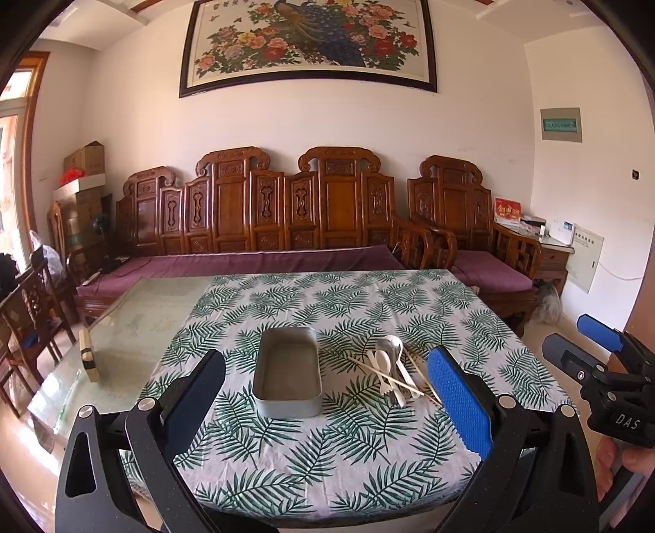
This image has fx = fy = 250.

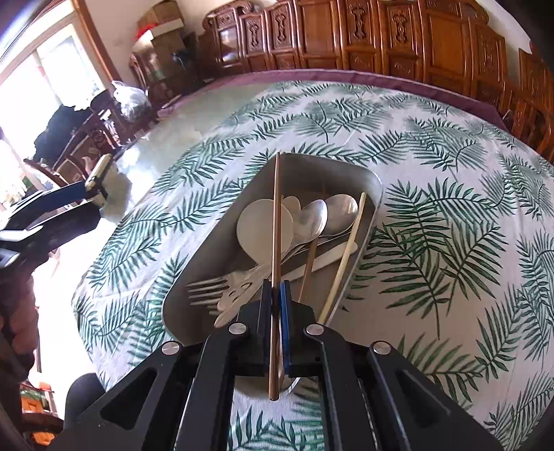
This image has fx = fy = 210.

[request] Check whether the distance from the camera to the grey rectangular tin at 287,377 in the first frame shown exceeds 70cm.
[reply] nope
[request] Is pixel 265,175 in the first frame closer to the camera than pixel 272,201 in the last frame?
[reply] nope
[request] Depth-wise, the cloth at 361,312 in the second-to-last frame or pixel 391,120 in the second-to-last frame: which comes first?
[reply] the cloth at 361,312 in the second-to-last frame
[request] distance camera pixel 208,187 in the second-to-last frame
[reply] 145.8cm
